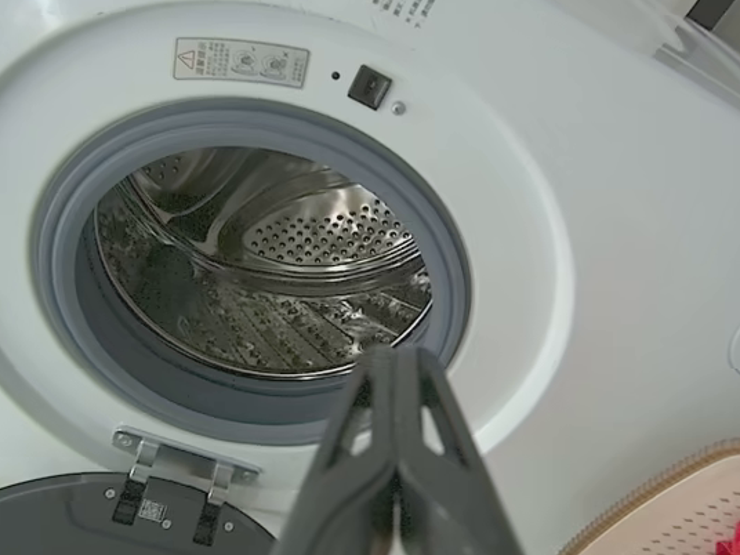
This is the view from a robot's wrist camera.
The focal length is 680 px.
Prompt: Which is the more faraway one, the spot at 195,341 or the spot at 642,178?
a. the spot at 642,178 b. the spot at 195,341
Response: b.

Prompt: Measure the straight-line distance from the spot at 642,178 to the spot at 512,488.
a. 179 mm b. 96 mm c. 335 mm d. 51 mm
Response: c.

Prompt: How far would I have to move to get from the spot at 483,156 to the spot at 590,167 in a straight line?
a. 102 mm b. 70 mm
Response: b.

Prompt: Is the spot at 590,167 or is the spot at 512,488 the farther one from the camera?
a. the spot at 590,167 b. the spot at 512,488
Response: b.

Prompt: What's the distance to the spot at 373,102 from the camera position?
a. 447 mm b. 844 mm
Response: a.

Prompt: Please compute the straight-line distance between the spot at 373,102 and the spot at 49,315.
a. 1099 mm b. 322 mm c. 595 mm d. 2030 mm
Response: b.

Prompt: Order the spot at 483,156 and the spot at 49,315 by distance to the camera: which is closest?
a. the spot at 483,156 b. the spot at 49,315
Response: a.

